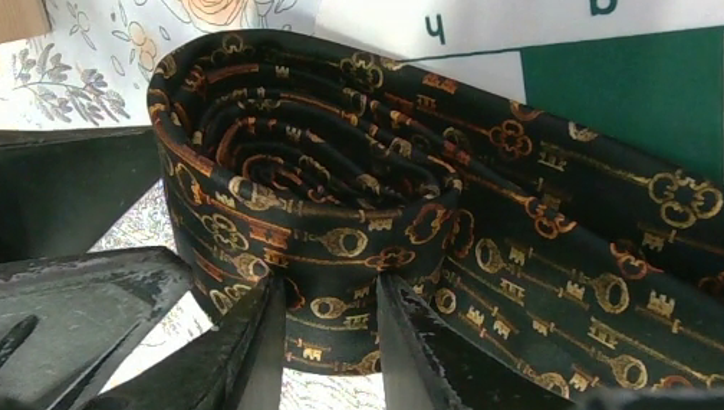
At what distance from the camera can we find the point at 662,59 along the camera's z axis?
0.115 meters

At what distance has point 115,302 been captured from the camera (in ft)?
0.459

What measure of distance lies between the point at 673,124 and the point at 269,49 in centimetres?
9.4

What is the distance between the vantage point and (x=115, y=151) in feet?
0.622

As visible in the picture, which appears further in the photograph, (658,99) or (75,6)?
(75,6)

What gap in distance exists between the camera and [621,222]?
0.122 metres

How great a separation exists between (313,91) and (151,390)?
97 mm

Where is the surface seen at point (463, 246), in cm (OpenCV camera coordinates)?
(2.4, 1.0, 14.9)

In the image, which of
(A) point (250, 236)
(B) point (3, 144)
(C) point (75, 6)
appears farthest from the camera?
(C) point (75, 6)

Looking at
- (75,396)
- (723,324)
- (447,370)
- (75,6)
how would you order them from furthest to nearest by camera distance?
(75,6) > (75,396) > (723,324) > (447,370)

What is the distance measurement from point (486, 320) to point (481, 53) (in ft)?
0.208

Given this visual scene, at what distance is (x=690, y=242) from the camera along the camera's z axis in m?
0.114

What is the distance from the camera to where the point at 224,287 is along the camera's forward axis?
14.3 centimetres

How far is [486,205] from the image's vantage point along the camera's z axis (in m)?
0.139

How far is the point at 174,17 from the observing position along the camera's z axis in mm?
201

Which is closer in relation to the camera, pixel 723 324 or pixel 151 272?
pixel 723 324

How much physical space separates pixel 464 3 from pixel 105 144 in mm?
116

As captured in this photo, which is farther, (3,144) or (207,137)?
(3,144)

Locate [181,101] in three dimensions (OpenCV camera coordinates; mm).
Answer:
(-44, -25, 148)

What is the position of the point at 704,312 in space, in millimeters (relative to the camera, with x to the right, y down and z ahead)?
(59, 19, 110)

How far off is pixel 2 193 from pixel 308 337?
112 millimetres

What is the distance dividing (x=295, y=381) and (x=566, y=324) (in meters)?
0.136

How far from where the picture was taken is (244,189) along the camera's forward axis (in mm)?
125
